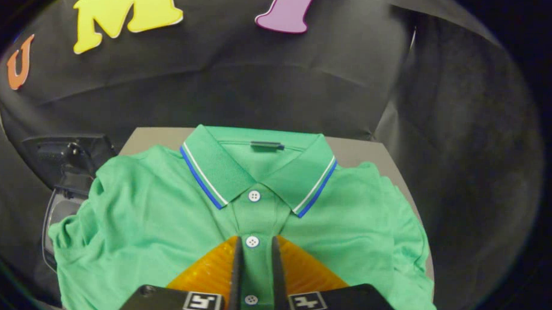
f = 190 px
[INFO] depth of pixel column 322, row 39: 42 cm
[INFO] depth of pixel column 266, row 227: 13 cm
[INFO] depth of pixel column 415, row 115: 42 cm
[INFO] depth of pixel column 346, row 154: 24 cm
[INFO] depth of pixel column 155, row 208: 12 cm
